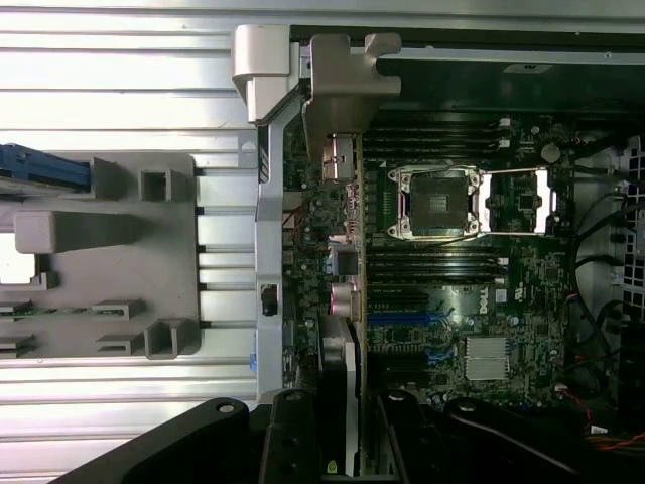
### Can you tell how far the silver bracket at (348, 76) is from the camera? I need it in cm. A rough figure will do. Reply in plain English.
The depth of the silver bracket at (348, 76) is 12 cm.

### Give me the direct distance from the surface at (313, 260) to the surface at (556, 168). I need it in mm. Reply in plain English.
The surface at (313, 260) and the surface at (556, 168) are 263 mm apart.

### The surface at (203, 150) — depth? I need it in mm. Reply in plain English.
The camera sees the surface at (203, 150) at a depth of 404 mm.

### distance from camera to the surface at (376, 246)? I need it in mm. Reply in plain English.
From the viewpoint of this photo, the surface at (376, 246) is 397 mm away.

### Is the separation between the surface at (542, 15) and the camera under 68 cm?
Yes.

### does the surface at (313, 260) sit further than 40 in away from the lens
No.

